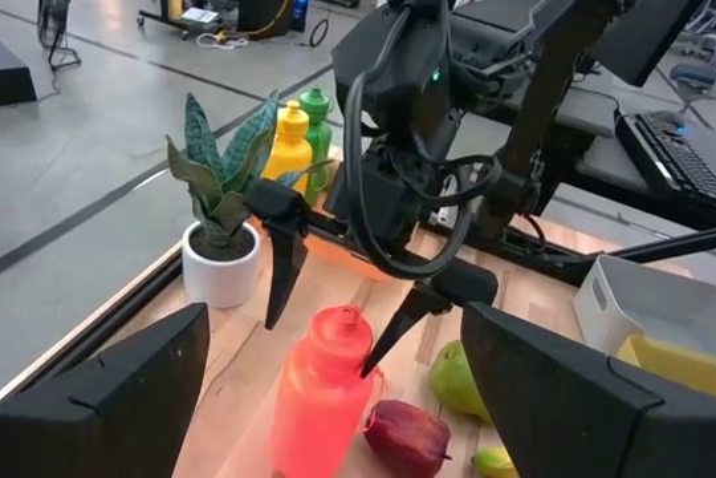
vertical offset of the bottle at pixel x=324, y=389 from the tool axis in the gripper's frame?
down by 14.3cm
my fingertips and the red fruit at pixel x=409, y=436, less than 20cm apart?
no
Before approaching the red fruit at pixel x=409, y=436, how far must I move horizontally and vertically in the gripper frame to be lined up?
right by 8.8cm, down by 24.0cm
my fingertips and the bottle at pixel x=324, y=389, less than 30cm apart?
yes
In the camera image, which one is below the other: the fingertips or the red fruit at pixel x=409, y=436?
the red fruit at pixel x=409, y=436
